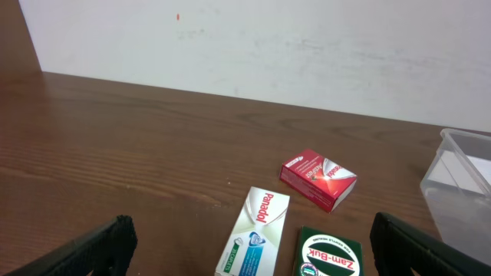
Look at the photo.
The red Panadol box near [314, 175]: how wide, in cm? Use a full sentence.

The real width of the red Panadol box near [314, 175] is roughly 8.9 cm.

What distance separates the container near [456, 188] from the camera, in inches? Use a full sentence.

In camera coordinates, the container near [456, 188] has a depth of 11.8 in.

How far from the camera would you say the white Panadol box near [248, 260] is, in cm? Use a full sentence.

In this image, the depth of the white Panadol box near [248, 260] is roughly 23.1 cm.

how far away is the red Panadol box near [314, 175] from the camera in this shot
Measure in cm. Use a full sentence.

From the lens, the red Panadol box near [314, 175] is about 34.3 cm away.

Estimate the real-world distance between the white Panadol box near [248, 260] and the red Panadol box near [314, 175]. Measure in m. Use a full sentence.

The direct distance between the white Panadol box near [248, 260] and the red Panadol box near [314, 175] works out to 0.157 m.

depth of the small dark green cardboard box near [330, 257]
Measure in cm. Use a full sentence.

Looking through the camera, the small dark green cardboard box near [330, 257] is about 24.5 cm away.

